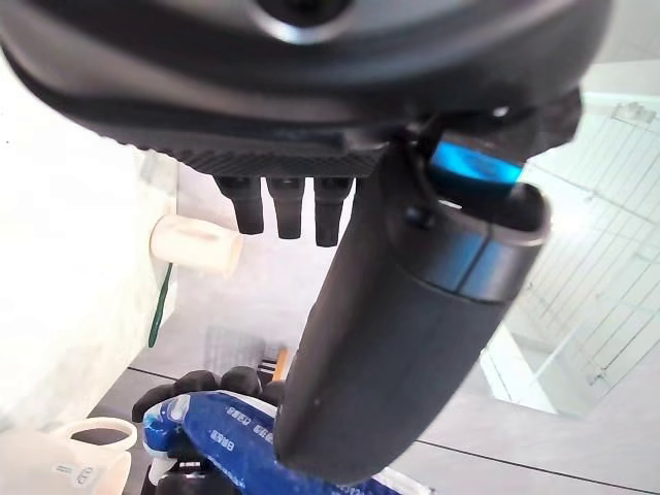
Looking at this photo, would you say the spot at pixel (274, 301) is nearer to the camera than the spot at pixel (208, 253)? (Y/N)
N
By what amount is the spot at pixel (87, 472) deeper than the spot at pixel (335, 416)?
about 8.0 inches
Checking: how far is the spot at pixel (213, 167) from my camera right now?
about 3.1 inches
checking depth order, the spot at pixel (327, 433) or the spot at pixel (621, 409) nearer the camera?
the spot at pixel (327, 433)
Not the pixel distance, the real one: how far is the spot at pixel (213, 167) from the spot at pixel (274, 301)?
about 22.1 inches
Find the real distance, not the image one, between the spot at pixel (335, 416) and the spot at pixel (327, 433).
about 0.2 inches
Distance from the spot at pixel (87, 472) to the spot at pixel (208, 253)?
about 11.7 inches
